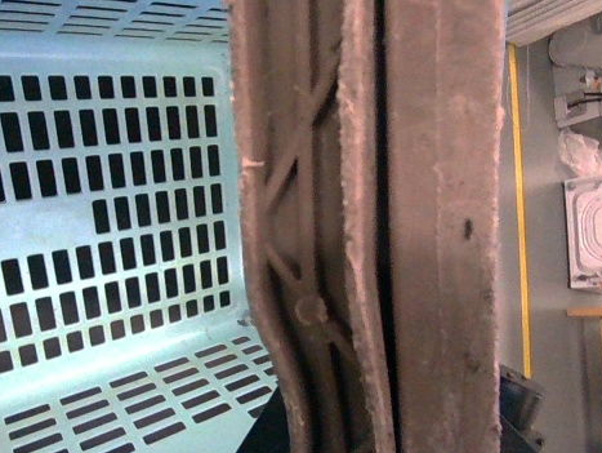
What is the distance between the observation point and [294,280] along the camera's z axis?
8.0 centimetres

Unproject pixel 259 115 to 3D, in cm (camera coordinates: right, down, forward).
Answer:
(-0.6, -1.7, 8.0)

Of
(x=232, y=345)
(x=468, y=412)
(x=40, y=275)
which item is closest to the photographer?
(x=468, y=412)

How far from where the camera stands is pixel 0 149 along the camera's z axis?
28.6 centimetres

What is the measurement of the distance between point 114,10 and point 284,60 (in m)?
0.211

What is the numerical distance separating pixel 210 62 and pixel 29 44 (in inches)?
4.22

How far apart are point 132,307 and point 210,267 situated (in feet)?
0.197

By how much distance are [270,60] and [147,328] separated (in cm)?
30.5

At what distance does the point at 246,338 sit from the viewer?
37.9cm

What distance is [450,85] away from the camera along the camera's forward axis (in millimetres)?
74

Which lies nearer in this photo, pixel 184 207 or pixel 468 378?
pixel 468 378

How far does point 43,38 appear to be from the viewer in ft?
0.913

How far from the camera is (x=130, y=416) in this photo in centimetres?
30.4

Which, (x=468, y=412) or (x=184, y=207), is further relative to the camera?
(x=184, y=207)

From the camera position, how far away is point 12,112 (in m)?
0.286

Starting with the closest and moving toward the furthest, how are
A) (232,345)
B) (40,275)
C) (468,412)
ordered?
(468,412) → (40,275) → (232,345)

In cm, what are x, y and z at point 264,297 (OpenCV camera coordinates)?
(-0.6, 1.1, 8.1)

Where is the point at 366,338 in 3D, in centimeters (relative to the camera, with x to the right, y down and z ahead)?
(0.9, 1.6, 7.3)

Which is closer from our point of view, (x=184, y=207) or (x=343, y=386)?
(x=343, y=386)

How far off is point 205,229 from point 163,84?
0.324 feet

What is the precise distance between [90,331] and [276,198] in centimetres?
29.1

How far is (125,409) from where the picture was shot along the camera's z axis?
309mm

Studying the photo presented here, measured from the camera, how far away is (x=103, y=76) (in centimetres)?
30.8
